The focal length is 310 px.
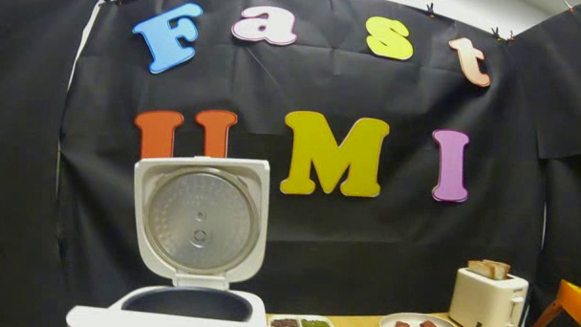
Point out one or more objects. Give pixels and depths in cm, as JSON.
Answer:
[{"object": "white toaster", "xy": [487, 298], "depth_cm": 50.8}]

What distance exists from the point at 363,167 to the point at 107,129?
79.6 centimetres

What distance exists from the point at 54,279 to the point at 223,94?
2.693ft

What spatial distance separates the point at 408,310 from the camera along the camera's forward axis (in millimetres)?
894

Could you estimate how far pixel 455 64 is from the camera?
97.0cm

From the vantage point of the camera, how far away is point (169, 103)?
87.0 centimetres

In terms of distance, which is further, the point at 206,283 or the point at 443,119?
the point at 443,119

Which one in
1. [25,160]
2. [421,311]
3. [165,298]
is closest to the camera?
[165,298]

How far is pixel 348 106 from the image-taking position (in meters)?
0.928

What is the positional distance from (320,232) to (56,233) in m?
0.818

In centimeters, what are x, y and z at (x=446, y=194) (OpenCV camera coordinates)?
(52.7, 8.7, 93.3)

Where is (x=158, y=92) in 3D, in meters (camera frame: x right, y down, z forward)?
(-0.394, -0.272, 0.871)

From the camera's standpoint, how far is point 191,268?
1.520 feet

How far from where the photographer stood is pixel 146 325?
0.218 meters

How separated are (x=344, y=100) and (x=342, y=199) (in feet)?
1.137

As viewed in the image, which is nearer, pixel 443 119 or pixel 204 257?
pixel 204 257

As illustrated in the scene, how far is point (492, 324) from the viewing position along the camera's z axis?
0.476 m

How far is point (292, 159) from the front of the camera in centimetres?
90.1
